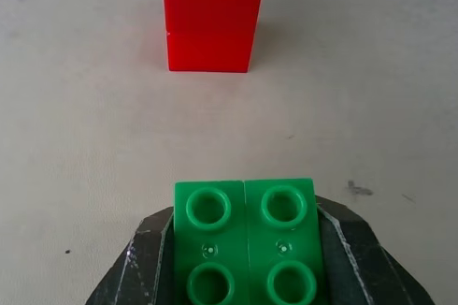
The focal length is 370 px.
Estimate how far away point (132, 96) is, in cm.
13.8
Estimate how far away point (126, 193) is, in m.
0.122
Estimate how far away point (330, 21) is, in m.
0.154
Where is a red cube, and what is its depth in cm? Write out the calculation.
Position in the image: (211, 4)
Opposite edges: (165, 20), (256, 20)
Size in pixels = 256 - 165 = 91 px
Physical size ~ 3.2 cm
Depth = focal length * physical size / size in pixels = 370 * 3.2 / 91 = 13.0 cm
